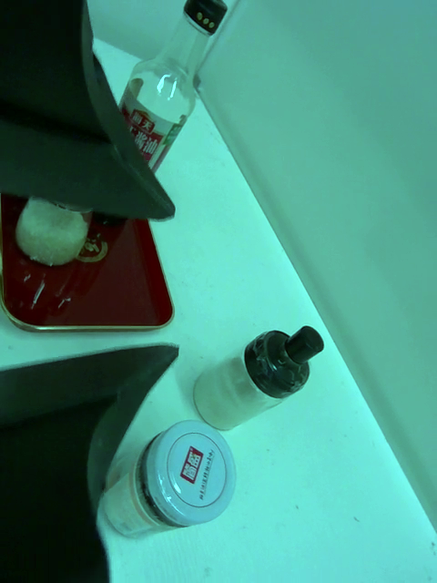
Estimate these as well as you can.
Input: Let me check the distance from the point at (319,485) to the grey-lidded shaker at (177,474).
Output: 25.0 cm
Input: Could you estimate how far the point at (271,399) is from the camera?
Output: 31.1 cm
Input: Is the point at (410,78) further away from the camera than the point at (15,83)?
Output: Yep
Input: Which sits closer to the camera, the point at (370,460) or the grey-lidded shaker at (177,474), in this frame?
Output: The grey-lidded shaker at (177,474)
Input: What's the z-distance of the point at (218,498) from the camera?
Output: 22.3 cm
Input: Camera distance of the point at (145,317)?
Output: 38.7 cm
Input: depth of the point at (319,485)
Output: 39.8 cm
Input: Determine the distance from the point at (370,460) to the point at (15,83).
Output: 53.9 cm
